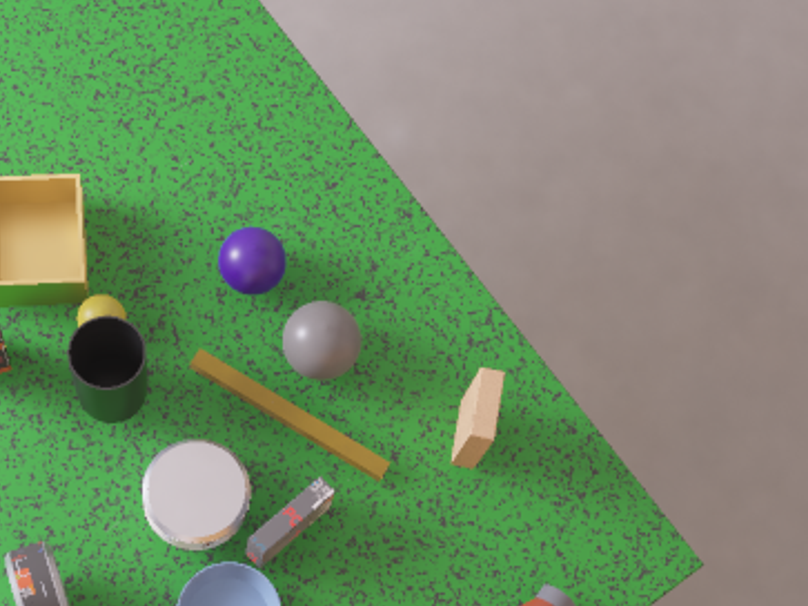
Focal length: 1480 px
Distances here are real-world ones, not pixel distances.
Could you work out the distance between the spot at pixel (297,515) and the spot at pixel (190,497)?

about 8.7 cm

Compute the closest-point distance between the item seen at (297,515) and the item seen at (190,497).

about 1.7 cm

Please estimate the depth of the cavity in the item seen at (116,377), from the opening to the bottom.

about 9.0 cm

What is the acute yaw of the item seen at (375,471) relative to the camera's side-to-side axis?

about 30 deg

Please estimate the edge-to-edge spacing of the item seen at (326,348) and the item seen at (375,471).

about 2.4 cm

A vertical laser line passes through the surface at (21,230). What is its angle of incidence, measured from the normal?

about 0 deg

